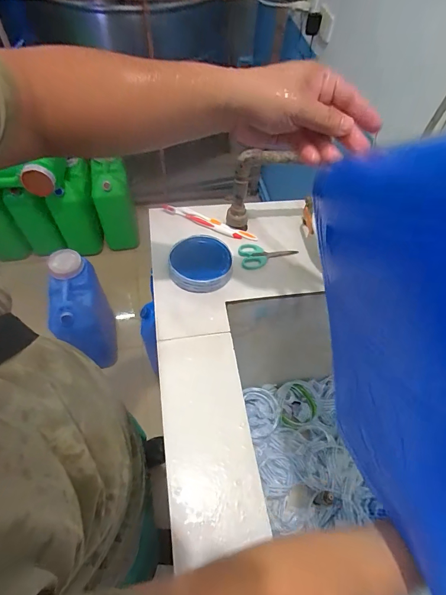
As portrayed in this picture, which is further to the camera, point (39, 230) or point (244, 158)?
point (39, 230)

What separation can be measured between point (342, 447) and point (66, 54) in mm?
897

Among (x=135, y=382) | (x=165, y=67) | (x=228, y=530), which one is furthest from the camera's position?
(x=135, y=382)

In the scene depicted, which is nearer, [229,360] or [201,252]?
[229,360]

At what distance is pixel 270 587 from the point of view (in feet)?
0.820

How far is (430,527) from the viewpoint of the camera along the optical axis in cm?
27.8

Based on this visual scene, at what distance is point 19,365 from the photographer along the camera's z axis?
289 mm

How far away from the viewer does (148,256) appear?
5.823 feet

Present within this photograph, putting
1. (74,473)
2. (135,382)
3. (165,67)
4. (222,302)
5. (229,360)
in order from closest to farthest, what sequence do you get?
(74,473)
(165,67)
(229,360)
(222,302)
(135,382)

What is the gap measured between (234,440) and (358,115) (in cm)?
43.3

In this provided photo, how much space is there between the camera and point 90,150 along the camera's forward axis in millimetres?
404

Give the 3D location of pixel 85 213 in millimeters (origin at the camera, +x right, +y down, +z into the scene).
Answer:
(-656, -393, 1633)

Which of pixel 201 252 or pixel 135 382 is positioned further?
pixel 135 382

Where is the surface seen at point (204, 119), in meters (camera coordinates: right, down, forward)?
(-0.019, -0.186, 0.369)

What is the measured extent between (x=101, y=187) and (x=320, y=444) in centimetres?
138.8

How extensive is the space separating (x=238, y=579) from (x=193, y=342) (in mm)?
352

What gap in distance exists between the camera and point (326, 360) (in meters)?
0.855

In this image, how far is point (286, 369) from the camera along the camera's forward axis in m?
0.888

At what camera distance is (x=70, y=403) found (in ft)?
1.092

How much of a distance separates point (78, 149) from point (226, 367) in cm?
36.6

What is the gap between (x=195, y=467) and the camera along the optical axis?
45.3 centimetres

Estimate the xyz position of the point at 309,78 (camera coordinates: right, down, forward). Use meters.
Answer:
(0.086, -0.213, 0.345)

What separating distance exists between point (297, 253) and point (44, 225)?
1387mm
